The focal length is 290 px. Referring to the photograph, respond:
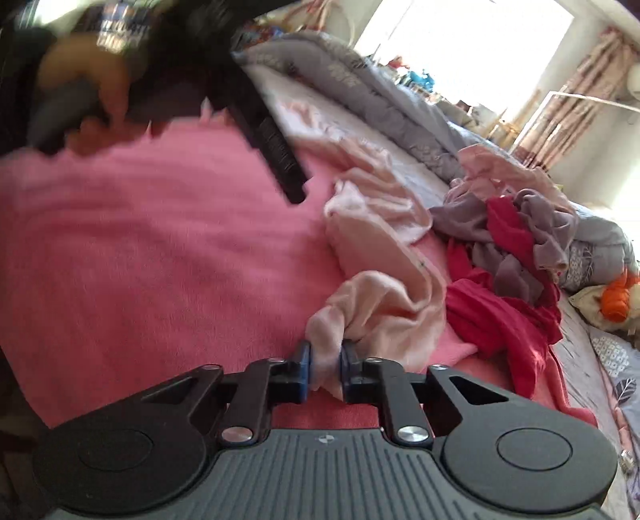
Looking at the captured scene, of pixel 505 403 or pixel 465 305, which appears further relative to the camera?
pixel 465 305

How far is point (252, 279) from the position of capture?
19.5 centimetres

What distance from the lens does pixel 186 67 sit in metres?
0.119

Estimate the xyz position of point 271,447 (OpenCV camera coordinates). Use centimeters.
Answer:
(-1.1, 3.4, 5.2)

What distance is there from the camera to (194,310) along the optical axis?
15.5 cm

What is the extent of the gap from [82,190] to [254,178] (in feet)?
0.589

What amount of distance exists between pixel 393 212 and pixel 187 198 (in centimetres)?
26.2

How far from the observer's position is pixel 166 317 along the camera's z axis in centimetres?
14.4

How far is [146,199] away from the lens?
19.1 cm

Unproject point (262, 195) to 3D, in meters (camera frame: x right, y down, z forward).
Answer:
(-0.064, -0.078, 0.284)

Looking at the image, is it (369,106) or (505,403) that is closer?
(505,403)

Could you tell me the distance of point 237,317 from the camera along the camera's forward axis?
16.7 cm

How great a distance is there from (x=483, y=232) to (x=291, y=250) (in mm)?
321

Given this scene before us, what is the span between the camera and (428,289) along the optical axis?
0.178m

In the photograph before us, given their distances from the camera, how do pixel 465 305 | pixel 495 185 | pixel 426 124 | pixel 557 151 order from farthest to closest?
pixel 557 151, pixel 426 124, pixel 495 185, pixel 465 305

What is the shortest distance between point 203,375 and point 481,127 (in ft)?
8.684

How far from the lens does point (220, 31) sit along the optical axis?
10.6cm

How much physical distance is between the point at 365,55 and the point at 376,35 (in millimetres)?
260

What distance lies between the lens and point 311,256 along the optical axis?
0.248 metres

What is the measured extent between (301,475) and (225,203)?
0.767 ft

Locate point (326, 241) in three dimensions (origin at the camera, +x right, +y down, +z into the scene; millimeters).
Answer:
(0, -31, 277)

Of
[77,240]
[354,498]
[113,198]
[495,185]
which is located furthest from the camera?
[495,185]

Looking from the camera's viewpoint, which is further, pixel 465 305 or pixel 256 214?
pixel 465 305
